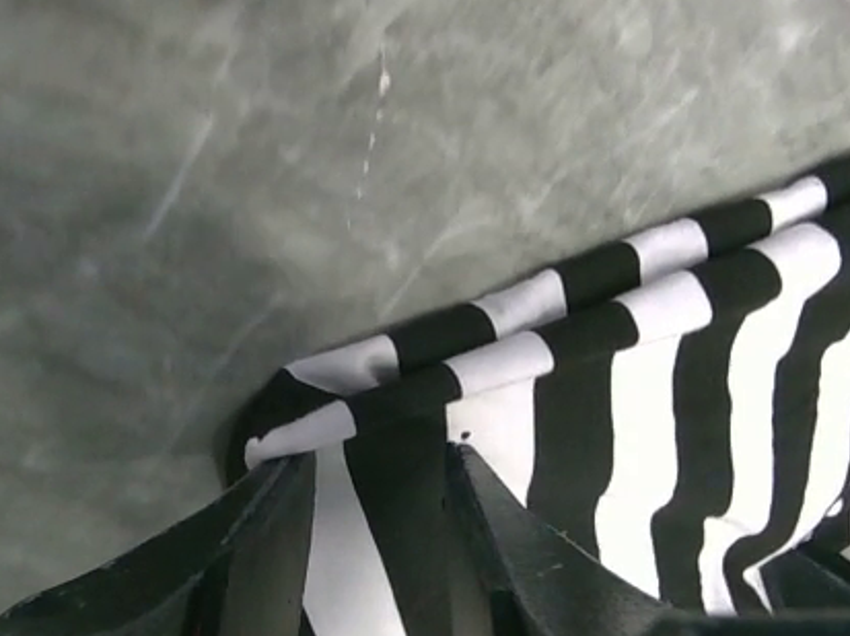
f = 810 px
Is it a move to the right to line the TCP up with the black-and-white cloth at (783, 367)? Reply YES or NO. YES
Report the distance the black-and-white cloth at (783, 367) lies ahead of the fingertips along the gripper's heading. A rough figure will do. About 0.05 meters, forward only.
